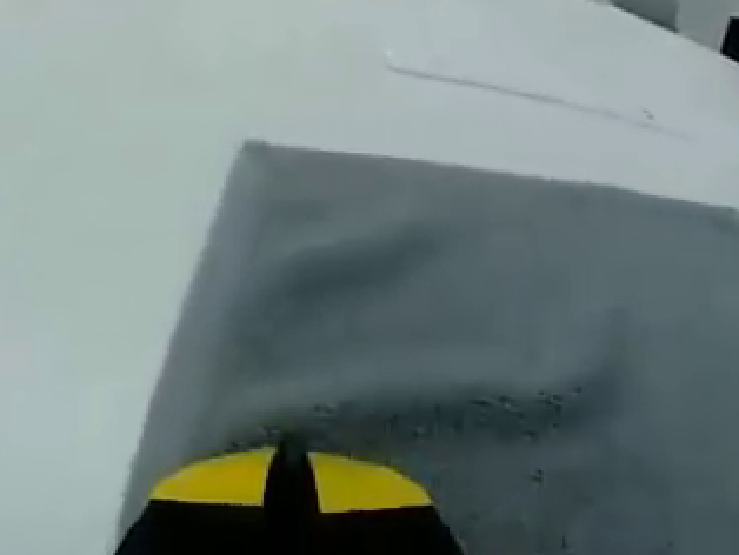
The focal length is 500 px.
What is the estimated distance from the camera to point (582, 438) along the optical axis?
0.14 metres

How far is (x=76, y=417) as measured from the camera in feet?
0.38

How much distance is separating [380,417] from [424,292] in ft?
0.17

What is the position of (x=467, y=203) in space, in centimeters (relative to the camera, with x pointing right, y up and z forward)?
(4.3, 3.2, 21.4)

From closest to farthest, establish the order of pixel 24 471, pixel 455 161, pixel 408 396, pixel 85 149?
pixel 24 471 < pixel 408 396 < pixel 85 149 < pixel 455 161

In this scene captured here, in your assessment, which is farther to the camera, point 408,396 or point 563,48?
point 563,48

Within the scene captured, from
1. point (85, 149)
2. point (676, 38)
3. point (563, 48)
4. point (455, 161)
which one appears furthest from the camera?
point (676, 38)

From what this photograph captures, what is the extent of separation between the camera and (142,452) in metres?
0.12

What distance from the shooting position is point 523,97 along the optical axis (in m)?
0.33

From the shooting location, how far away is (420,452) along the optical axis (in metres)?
0.13

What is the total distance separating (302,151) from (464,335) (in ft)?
0.39

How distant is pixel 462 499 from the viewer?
0.12 meters

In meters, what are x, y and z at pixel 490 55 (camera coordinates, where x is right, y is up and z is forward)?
(0.109, 0.184, 0.386)

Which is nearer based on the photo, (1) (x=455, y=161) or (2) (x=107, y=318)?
(2) (x=107, y=318)

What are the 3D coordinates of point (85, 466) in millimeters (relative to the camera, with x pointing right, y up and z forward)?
(-71, -51, 108)

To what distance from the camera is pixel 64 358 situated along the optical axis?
0.419 ft

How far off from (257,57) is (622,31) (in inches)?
25.63

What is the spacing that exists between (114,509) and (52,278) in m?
0.09

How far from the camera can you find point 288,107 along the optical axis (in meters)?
0.26

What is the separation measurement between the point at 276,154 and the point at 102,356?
0.12m

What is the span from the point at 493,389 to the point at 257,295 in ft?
0.26

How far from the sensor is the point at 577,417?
14.6 centimetres

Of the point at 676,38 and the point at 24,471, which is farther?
the point at 676,38
